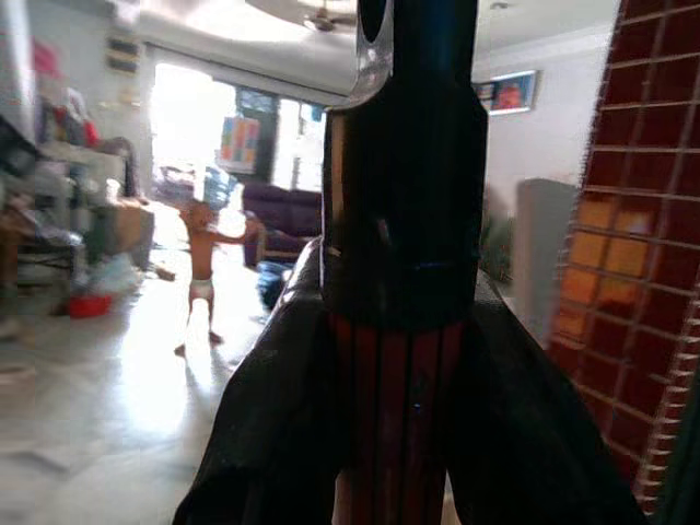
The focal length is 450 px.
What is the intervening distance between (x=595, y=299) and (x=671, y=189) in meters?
0.153

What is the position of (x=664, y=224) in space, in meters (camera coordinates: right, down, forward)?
(0.349, -0.039, 0.497)

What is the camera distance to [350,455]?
0.073 metres

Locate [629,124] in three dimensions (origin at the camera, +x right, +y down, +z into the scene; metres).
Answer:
(0.318, -0.156, 0.510)

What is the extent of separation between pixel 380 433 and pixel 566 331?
0.604m

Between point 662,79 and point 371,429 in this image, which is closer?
point 371,429

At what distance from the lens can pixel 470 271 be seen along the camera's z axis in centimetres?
6.4

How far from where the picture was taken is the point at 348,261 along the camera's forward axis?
6.2 cm

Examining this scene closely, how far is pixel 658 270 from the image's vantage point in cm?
50.4

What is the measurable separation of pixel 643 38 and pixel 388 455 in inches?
23.26

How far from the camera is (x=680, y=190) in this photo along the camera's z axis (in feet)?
1.583

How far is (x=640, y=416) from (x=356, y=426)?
1.913 feet

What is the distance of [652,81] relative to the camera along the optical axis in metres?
0.486

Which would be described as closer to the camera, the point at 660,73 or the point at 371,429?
the point at 371,429

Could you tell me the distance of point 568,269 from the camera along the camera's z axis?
595 millimetres

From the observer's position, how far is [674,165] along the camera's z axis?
0.484 metres

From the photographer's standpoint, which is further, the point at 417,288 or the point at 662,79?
the point at 662,79
